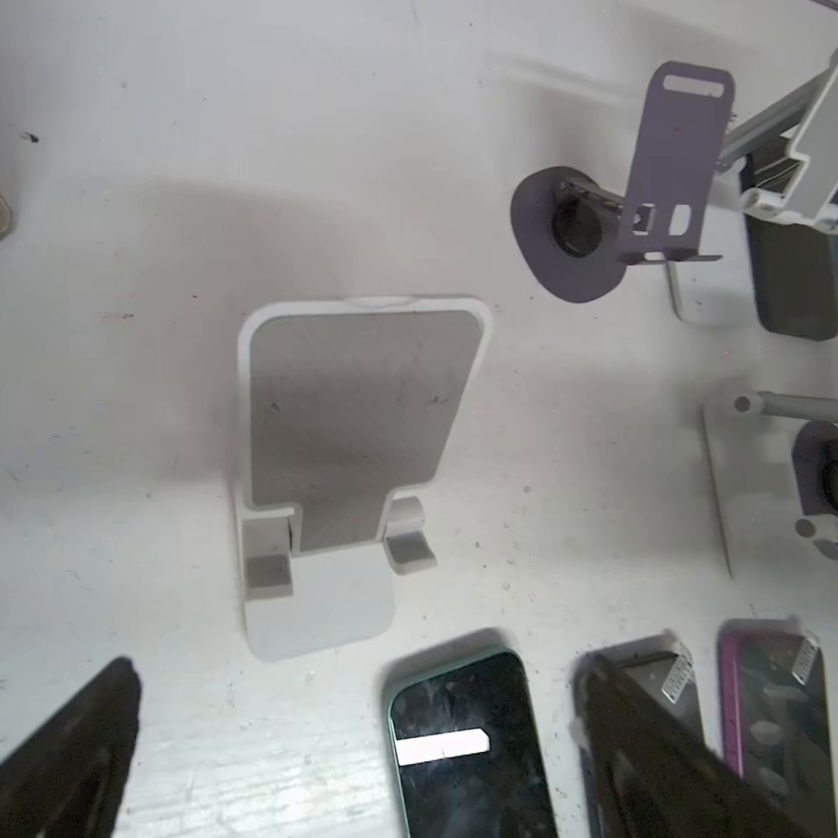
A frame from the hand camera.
Operator: Is the phone near <473, 790> still farther away than 5 inches along the line the tool tip is pointing? Write 1 for yes and 0 for no.
Robot: 0
Operator: What planar nudge makes the fingers point straight at the phone near <473, 790>? Give it in inches.
Robot: Move 2.1 inches to the right and 6.0 inches down to align with the phone near <473, 790>.
